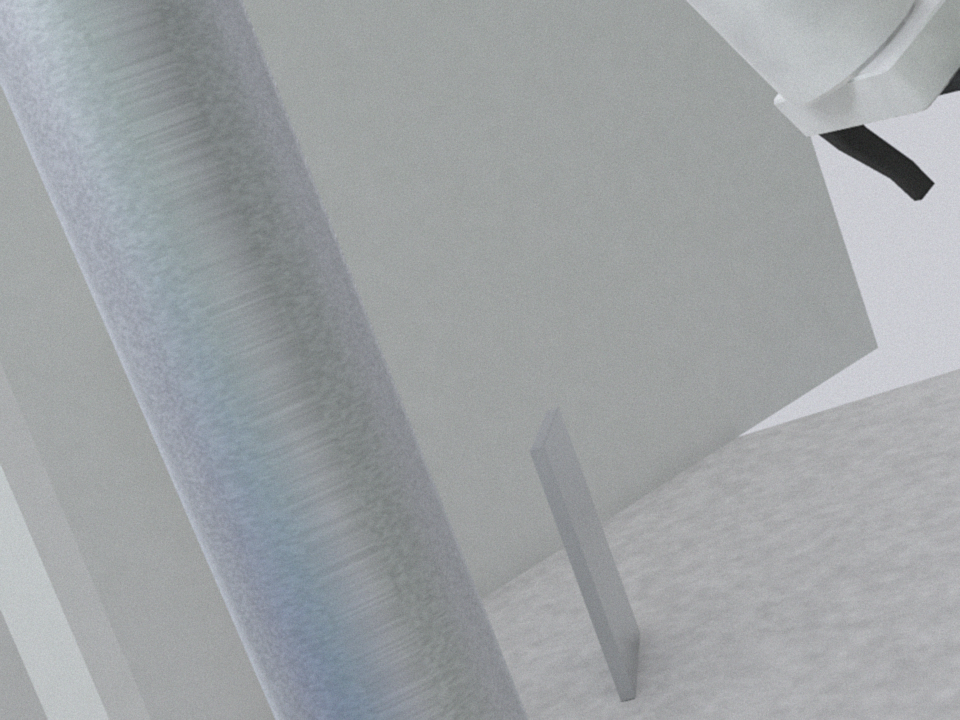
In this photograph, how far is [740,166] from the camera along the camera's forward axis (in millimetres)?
4747

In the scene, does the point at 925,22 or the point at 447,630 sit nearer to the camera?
the point at 447,630

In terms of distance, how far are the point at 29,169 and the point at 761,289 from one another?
2.697m

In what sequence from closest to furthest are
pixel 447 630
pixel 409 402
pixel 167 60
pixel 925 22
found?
1. pixel 167 60
2. pixel 447 630
3. pixel 925 22
4. pixel 409 402

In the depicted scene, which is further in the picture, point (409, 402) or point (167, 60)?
point (409, 402)

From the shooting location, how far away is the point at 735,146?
4.742 metres

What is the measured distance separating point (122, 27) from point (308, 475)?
0.077m

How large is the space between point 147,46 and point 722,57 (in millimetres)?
4774

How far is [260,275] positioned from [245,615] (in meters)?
0.060

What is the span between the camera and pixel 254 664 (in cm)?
22.9

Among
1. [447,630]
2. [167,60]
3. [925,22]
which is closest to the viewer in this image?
[167,60]

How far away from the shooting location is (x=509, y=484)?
3.947 metres

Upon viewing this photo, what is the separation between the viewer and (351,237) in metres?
3.697

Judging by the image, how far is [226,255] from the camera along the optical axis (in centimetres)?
20.5

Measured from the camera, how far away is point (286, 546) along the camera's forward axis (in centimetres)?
21.2

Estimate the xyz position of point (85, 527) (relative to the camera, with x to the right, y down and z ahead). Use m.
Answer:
(-0.977, 0.415, 3.148)

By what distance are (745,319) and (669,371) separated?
1.488 feet

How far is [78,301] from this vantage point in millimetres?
3196

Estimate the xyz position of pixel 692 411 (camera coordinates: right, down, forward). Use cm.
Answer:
(74.6, 18.1, 446.0)

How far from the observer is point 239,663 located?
10.999 feet

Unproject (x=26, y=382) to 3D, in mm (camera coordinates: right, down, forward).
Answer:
(-1106, 55, 3099)

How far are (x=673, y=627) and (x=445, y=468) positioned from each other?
37.91 inches
